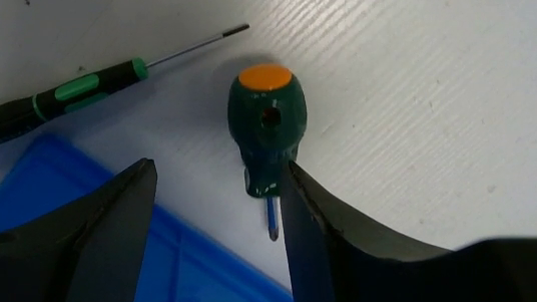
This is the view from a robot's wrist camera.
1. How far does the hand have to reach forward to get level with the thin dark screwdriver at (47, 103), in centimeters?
3.3
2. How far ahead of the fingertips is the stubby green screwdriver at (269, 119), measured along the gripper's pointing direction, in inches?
0.8
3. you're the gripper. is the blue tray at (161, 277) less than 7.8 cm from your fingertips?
yes
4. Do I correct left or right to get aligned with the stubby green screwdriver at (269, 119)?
right
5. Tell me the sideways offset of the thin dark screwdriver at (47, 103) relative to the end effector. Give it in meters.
left: 0.075
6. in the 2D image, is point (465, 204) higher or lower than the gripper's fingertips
lower
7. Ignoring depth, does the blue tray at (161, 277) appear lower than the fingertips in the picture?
yes
